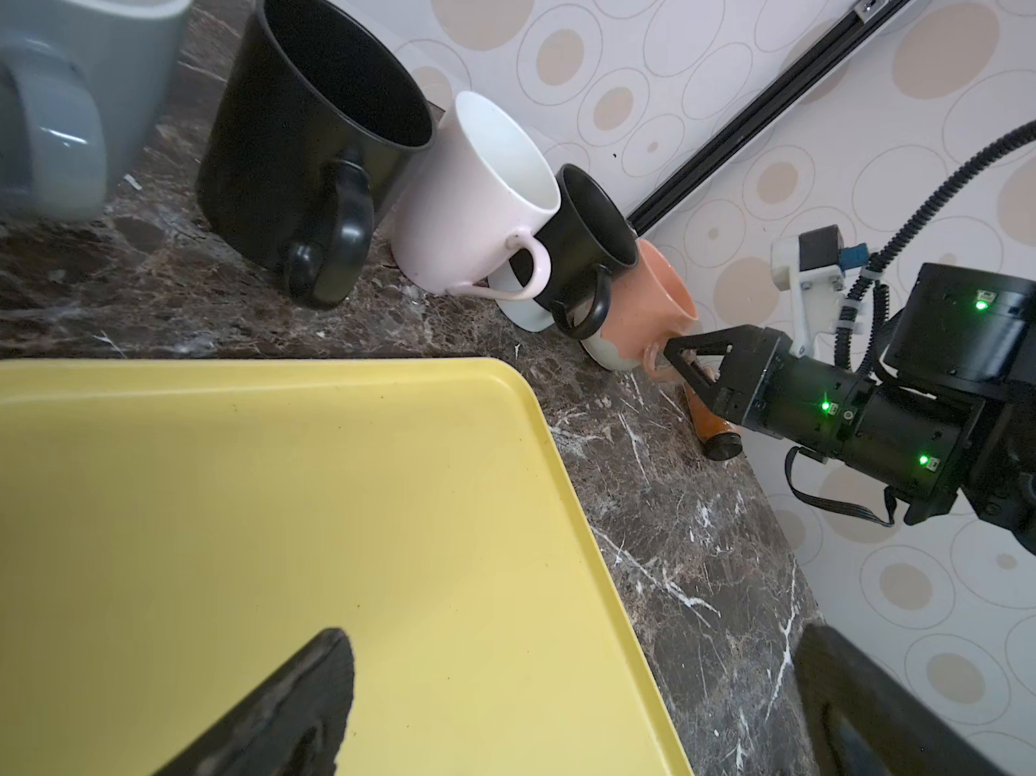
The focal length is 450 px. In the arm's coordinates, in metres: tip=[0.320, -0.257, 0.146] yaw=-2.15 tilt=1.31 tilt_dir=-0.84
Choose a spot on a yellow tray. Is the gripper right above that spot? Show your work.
Yellow tray: pixel (183, 512)
Where the gripper would land: (312, 738)
Error right in the image ≈ -0.070 m
Error up in the image ≈ 0.058 m
Image right, in the arm's axes = (cos(yaw), sin(yaw)) = (cos(-2.15), sin(-2.15)) = (-0.547, -0.837)
Image up, in the arm's axes = (-sin(yaw), cos(yaw)) = (0.837, -0.547)
Move = error right * image right + error up * image up = -0.070 * (-0.547, -0.837) + 0.058 * (0.837, -0.547) = (0.087, 0.027) m
Target = tip + move = (0.320, -0.257) + (0.087, 0.027) = (0.407, -0.230) m
Distance to move = sqrt(0.087^2 + 0.027^2) = 0.091 m
Lined up (within 0.02 m)? 0.091 >= 0.02, so no
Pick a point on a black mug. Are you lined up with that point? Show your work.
Black mug: pixel (321, 140)
Where the gripper would land: (312, 738)
Error right in the image ≈ -0.098 m (measured in the arm's xy plane; from this camera angle, the point appears right of the landing spot)
Error up in the image ≈ 0.177 m
Image right, in the arm's axes = (cos(yaw), sin(yaw)) = (cos(-2.15), sin(-2.15)) = (-0.547, -0.837)
Image up, in the arm's axes = (-sin(yaw), cos(yaw)) = (0.837, -0.547)
Move = error right * image right + error up * image up = -0.098 * (-0.547, -0.837) + 0.177 * (0.837, -0.547) = (0.202, -0.015) m
Target = tip + move = (0.320, -0.257) + (0.202, -0.015) = (0.522, -0.272) m
Distance to move = sqrt(0.202^2 + (-0.015)^2) = 0.203 m
Lined up (within 0.02 m)? 0.203 >= 0.02, so no
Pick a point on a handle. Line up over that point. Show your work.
Handle: pixel (325, 254)
Where the gripper would land: (312, 738)
Error right in the image ≈ -0.075 m (measured in the arm's xy plane; from this camera angle, the point appears right of the landing spot)
Error up in the image ≈ 0.148 m
Image right, in the arm's axes = (cos(yaw), sin(yaw)) = (cos(-2.15), sin(-2.15)) = (-0.547, -0.837)
Image up, in the arm's axes = (-sin(yaw), cos(yaw)) = (0.837, -0.547)
Move = error right * image right + error up * image up = -0.075 * (-0.547, -0.837) + 0.148 * (0.837, -0.547) = (0.165, -0.018) m
Target = tip + move = (0.320, -0.257) + (0.165, -0.018) = (0.485, -0.275) m
Distance to move = sqrt(0.165^2 + (-0.018)^2) = 0.166 m
Lined up to begin with (within 0.02 m)? 0.166 >= 0.02, so no
